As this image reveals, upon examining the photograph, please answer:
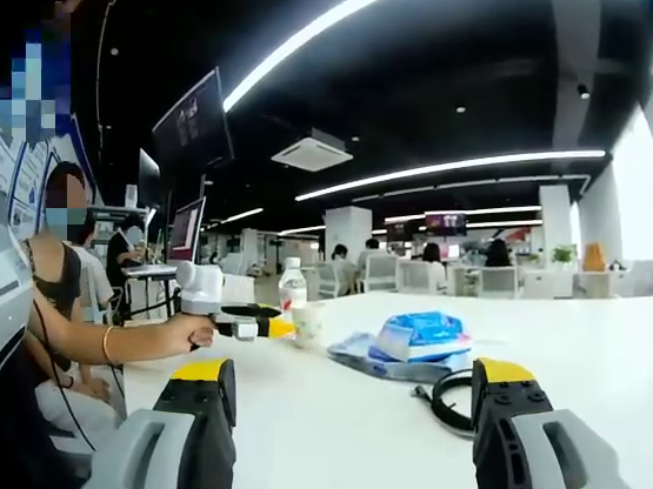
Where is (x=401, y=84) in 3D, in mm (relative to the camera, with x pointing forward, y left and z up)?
(2287, -791, 1811)

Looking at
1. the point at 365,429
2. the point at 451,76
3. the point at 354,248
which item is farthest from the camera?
the point at 354,248

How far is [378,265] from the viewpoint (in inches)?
129.71

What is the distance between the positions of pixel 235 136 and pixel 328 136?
1.487 meters

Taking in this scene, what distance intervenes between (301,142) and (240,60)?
64.72 inches

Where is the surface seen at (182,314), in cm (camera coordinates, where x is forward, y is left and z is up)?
(31.6, 21.5, -10.0)

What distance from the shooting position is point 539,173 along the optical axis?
372.1 cm

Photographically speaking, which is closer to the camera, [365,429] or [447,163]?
[365,429]

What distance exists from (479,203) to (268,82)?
523.9cm

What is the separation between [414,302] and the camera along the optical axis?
945 millimetres

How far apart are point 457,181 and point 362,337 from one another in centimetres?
544.7

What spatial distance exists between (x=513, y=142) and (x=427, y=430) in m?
4.378

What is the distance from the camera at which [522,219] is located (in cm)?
435.4

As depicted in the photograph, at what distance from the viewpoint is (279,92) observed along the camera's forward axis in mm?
2565

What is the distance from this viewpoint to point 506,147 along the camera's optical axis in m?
3.135

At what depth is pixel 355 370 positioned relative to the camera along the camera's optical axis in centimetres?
35.3

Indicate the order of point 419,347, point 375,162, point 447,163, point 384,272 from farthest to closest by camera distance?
1. point 375,162
2. point 447,163
3. point 384,272
4. point 419,347

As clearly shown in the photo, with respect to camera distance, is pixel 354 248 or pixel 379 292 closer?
pixel 379 292

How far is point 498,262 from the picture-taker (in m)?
2.174

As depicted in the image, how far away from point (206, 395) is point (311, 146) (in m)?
3.798

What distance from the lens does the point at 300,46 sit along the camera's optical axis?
155.3cm

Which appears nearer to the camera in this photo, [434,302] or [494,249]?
[434,302]

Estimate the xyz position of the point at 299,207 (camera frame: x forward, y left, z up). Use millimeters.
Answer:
(5637, 617, 841)
